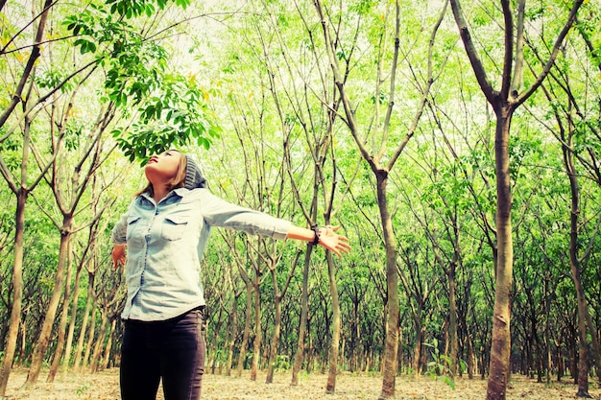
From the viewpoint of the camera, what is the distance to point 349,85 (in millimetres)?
12945

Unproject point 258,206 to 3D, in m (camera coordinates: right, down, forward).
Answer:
(-1.49, 0.24, 15.35)

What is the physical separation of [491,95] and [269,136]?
10469 mm

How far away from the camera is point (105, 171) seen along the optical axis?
14.0m

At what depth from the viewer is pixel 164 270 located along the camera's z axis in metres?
2.06

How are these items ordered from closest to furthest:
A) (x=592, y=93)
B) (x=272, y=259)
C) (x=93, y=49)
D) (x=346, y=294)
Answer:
(x=93, y=49) < (x=592, y=93) < (x=272, y=259) < (x=346, y=294)

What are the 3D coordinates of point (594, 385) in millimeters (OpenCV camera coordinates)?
(12716, 8007, 18641)

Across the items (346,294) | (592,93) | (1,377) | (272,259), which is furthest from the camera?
(346,294)

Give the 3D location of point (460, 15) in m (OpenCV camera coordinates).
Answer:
(2.01, -2.32, 5.43)

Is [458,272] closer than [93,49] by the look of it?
No

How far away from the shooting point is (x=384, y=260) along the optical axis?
66.0ft

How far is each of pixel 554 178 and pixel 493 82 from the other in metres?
3.88

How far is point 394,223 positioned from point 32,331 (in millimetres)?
30975

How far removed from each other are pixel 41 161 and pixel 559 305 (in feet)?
78.1

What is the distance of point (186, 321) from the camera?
1.96m

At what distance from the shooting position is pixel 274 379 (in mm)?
18984

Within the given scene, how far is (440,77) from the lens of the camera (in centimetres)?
1362

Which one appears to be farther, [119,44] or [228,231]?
[228,231]

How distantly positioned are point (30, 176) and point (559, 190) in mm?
18852

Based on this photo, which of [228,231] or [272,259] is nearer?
[272,259]

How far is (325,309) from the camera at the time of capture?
1071 inches

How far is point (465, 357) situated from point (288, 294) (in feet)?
53.1

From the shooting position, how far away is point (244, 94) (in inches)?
538
